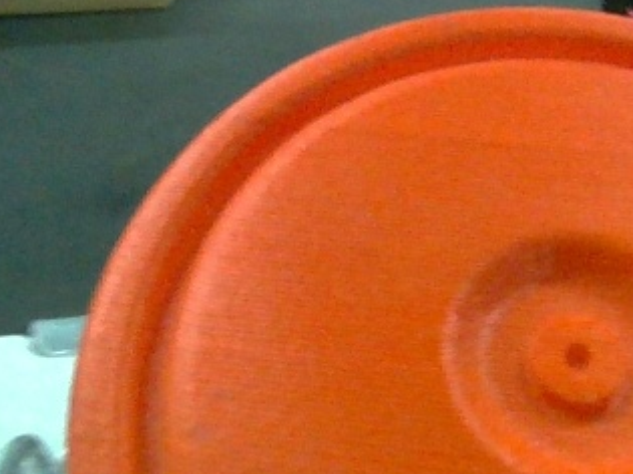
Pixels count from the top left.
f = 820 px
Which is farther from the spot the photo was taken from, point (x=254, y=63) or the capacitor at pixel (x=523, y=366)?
point (x=254, y=63)

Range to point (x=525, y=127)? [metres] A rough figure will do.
roughly 0.08 m

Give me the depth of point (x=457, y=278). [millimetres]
roughly 73 mm

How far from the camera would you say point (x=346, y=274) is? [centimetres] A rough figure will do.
roughly 7 cm

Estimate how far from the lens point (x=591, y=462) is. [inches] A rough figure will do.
roughly 3 in

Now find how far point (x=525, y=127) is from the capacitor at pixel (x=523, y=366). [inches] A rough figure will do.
roughly 1 in

